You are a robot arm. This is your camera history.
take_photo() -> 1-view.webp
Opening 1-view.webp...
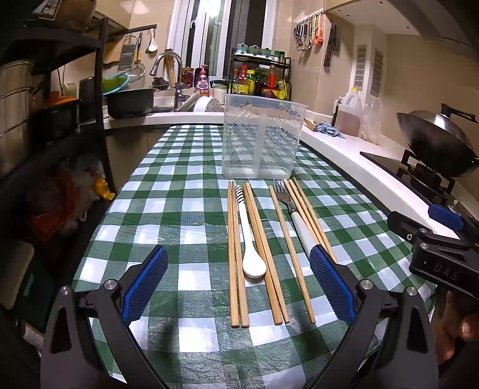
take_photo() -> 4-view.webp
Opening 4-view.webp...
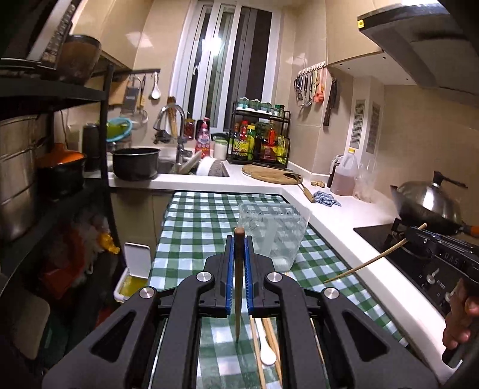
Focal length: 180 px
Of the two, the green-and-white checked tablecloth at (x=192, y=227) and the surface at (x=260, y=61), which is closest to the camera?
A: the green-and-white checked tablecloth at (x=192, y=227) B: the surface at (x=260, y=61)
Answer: A: the green-and-white checked tablecloth at (x=192, y=227)
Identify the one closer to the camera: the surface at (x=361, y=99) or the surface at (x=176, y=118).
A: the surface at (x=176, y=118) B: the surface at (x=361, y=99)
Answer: B: the surface at (x=361, y=99)
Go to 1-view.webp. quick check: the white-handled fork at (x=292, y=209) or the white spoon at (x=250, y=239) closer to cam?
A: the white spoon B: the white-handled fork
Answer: A: the white spoon
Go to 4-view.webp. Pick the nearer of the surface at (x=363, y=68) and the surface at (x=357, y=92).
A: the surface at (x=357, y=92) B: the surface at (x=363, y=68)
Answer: B: the surface at (x=363, y=68)
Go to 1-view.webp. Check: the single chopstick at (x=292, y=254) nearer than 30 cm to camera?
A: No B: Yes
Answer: B: Yes
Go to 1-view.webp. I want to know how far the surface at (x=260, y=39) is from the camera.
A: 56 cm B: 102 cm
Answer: B: 102 cm
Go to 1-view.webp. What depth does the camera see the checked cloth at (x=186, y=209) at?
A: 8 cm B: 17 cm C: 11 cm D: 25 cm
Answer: D: 25 cm
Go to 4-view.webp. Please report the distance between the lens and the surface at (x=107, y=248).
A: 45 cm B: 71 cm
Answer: B: 71 cm
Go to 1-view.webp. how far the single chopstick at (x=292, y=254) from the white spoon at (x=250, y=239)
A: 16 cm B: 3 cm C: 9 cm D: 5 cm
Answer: D: 5 cm
